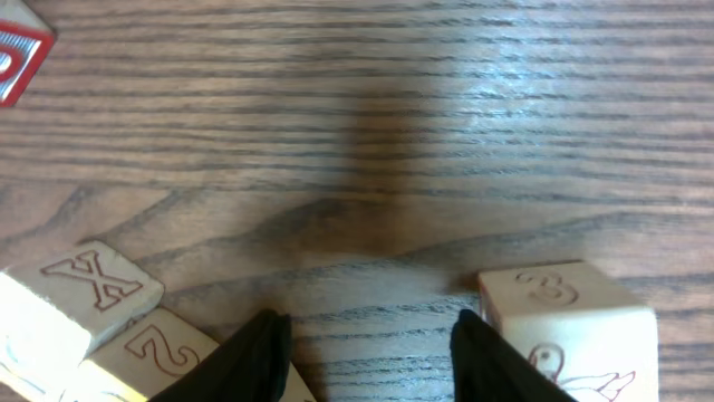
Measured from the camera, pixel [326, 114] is 10.4 cm away.
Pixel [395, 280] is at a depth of 11.0 cm.
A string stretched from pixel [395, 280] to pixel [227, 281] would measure 5.5 cm.
